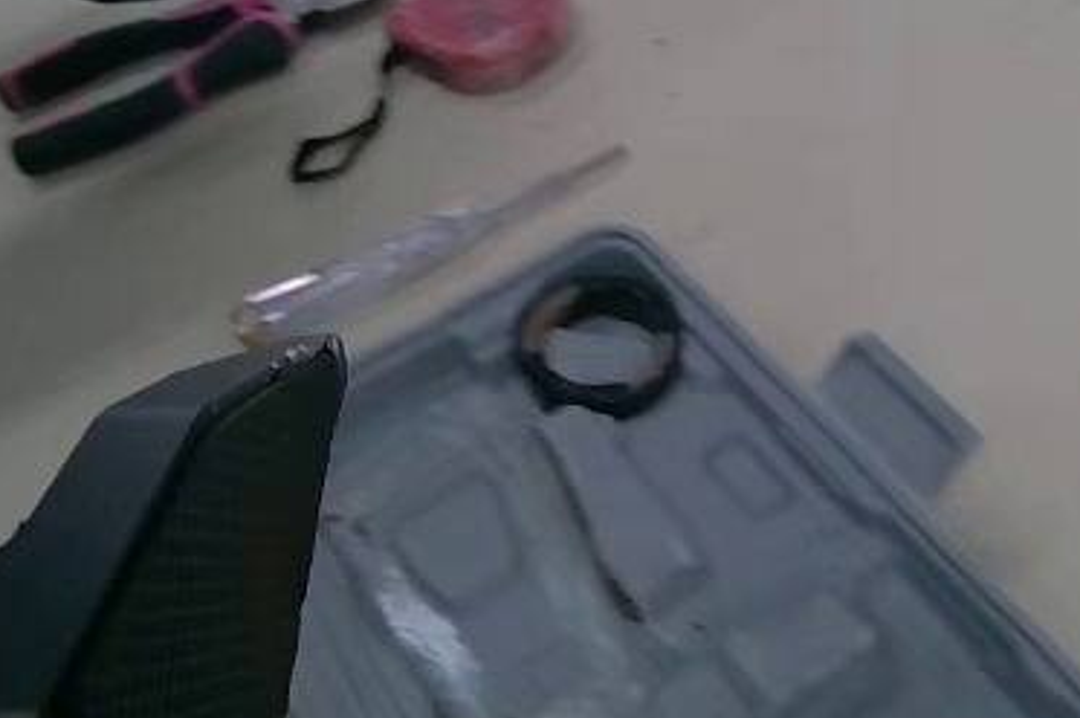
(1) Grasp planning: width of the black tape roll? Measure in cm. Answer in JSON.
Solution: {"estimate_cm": 4.4}
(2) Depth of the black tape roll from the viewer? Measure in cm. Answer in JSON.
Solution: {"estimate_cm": 31.1}
